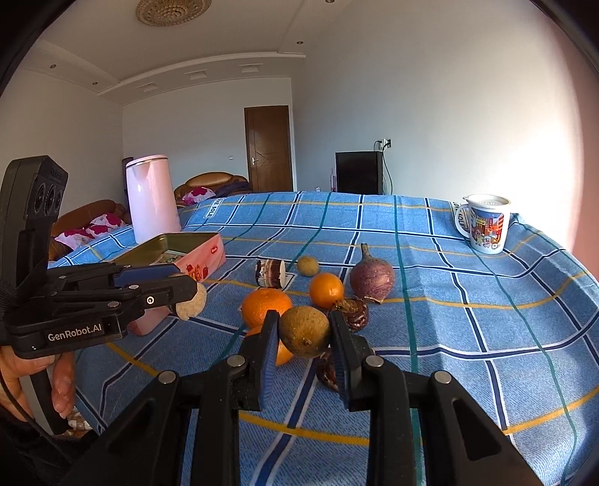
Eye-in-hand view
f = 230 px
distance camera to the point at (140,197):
44.4 cm
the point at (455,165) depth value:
103.1 cm
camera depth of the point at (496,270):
26.4 cm
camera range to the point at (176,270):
17.3 cm
